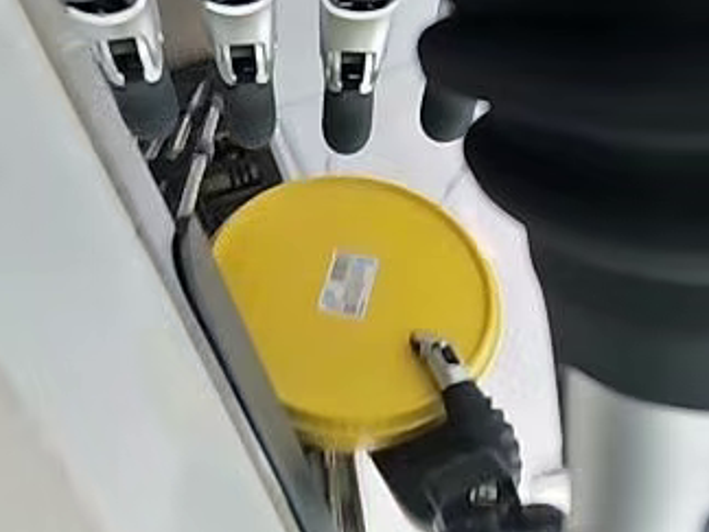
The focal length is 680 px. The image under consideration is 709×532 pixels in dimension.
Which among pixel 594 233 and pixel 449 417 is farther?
pixel 449 417

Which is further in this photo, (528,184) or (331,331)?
(331,331)

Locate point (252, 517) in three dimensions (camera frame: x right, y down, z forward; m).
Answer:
(-0.031, 0.076, 0.208)

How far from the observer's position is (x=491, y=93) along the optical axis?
0.064 m

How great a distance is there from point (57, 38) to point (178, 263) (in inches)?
2.63

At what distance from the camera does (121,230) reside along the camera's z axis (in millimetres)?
171

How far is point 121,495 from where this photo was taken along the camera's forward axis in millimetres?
144

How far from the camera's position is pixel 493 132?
0.228ft

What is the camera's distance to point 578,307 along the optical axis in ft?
0.239

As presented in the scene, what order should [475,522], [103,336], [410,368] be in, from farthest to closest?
[410,368] → [475,522] → [103,336]

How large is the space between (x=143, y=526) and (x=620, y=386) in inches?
4.50

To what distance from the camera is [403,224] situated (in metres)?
0.498

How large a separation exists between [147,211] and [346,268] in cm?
28.5

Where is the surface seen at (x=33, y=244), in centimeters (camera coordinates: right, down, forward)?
(-6.2, -0.4, 13.2)

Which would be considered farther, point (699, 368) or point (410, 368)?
point (410, 368)

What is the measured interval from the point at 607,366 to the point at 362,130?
109mm

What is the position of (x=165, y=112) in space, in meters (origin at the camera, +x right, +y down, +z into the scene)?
(-0.045, -0.036, 0.162)

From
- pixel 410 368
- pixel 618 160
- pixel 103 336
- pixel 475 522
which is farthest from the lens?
pixel 410 368

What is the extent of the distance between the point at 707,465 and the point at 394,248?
40.5 centimetres

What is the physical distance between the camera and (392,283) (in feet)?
1.522

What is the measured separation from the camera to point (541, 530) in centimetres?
29.8

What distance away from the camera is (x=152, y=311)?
17.6 cm

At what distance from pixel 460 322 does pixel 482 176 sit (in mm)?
379
